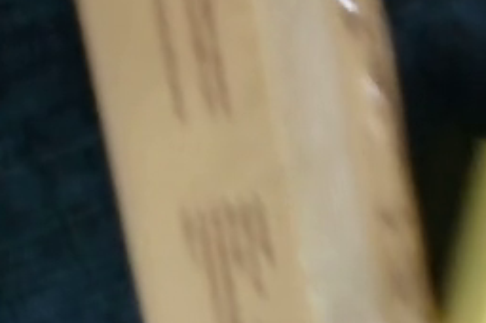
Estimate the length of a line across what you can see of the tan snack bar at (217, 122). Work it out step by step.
Actual span ~ 5.2 cm
Endpoints: (106, 144), (397, 88)
Span in the image = sqrt((397 - 106)**2 + (144 - 88)**2) = 296 px
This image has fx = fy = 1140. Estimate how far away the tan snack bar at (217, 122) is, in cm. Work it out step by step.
Distance = focal length * actual span / span in the image = 1140 * 5.2 / 296 = 20.0 cm
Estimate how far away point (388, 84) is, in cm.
20.1
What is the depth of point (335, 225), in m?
0.204
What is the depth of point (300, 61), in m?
0.198
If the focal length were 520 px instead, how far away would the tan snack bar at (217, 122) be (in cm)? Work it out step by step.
Distance = focal length * actual span / span in the image = 520 * 5.2 / 296 = 9.1 cm
